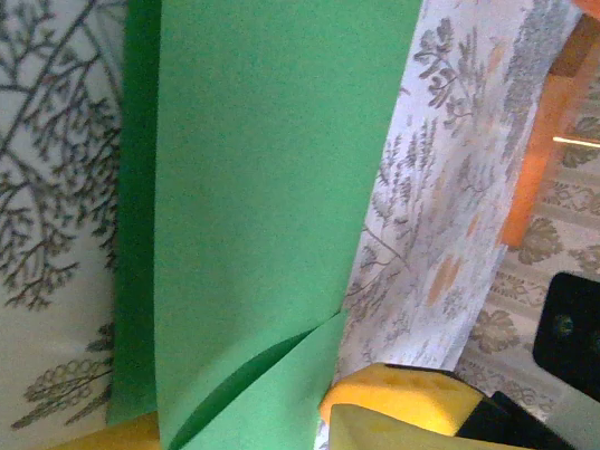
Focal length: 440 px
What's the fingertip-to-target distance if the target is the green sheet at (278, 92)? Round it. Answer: 7 centimetres.
